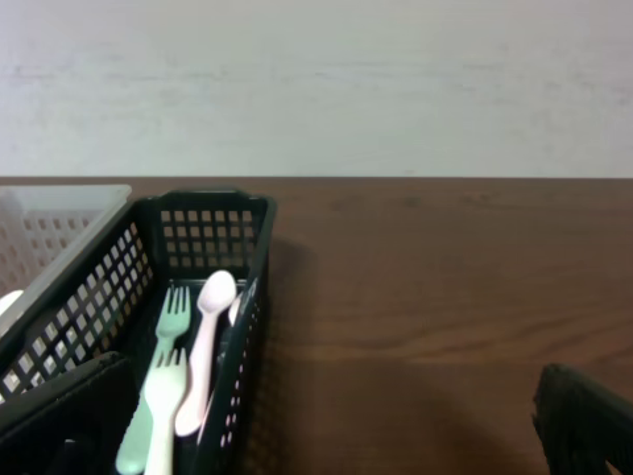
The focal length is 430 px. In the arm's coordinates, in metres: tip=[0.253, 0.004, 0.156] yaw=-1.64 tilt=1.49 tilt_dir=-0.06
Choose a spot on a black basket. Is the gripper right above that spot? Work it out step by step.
Black basket: at (182, 235)
Where the gripper would land: below the image
Offset right in the image ≈ -0.139 m
Offset up in the image ≈ 0.257 m
Image right, in the arm's axes = (cos(yaw), sin(yaw)) = (cos(-1.64), sin(-1.64)) = (-0.069, -0.998)
Image up, in the arm's axes = (-sin(yaw), cos(yaw)) = (0.998, -0.069)
Move = offset right * image right + offset up * image up = -0.139 * (-0.069, -0.998) + 0.257 * (0.998, -0.069) = (0.266, 0.121) m
New position = tip + move = (0.253, 0.004) + (0.266, 0.121) = (0.519, 0.125) m
Length of the move = sqrt(0.266^2 + 0.121^2) = 0.292 m
Lined up (within 0.02 m)? 0.292 >= 0.02, so no
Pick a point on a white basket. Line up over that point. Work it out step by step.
White basket: at (3, 248)
Where the gripper would land: below the image
Offset right in the image ≈ -0.287 m
Offset up in the image ≈ 0.239 m
Image right, in the arm's axes = (cos(yaw), sin(yaw)) = (cos(-1.64), sin(-1.64)) = (-0.069, -0.998)
Image up, in the arm's axes = (-sin(yaw), cos(yaw)) = (0.998, -0.069)
Move = offset right * image right + offset up * image up = -0.287 * (-0.069, -0.998) + 0.239 * (0.998, -0.069) = (0.258, 0.270) m
New position = tip + move = (0.253, 0.004) + (0.258, 0.270) = (0.511, 0.274) m
Length of the move = sqrt(0.258^2 + 0.270^2) = 0.373 m
Lined up before moving (within 0.02 m)? 0.373 >= 0.02, so no
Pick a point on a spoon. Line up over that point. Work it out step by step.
Spoon: at (218, 294)
Where the gripper would land: below the image
Offset right in the image ≈ -0.104 m
Offset up in the image ≈ 0.218 m
Image right, in the arm's axes = (cos(yaw), sin(yaw)) = (cos(-1.64), sin(-1.64)) = (-0.069, -0.998)
Image up, in the arm's axes = (-sin(yaw), cos(yaw)) = (0.998, -0.069)
Move = offset right * image right + offset up * image up = -0.104 * (-0.069, -0.998) + 0.218 * (0.998, -0.069) = (0.225, 0.089) m
New position = tip + move = (0.253, 0.004) + (0.225, 0.089) = (0.478, 0.093) m
Length of the move = sqrt(0.225^2 + 0.089^2) = 0.242 m
Lined up before moving (within 0.02 m)? 0.242 >= 0.02, so no
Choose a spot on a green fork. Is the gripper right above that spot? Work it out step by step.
Green fork: at (173, 322)
Where the gripper would land: below the image
Offset right in the image ≈ -0.137 m
Offset up in the image ≈ 0.196 m
Image right, in the arm's axes = (cos(yaw), sin(yaw)) = (cos(-1.64), sin(-1.64)) = (-0.069, -0.998)
Image up, in the arm's axes = (-sin(yaw), cos(yaw)) = (0.998, -0.069)
Move = offset right * image right + offset up * image up = -0.137 * (-0.069, -0.998) + 0.196 * (0.998, -0.069) = (0.205, 0.123) m
New position = tip + move = (0.253, 0.004) + (0.205, 0.123) = (0.458, 0.127) m
Length of the move = sqrt(0.205^2 + 0.123^2) = 0.239 m
Lined up (within 0.02 m)? 0.239 >= 0.02, so no
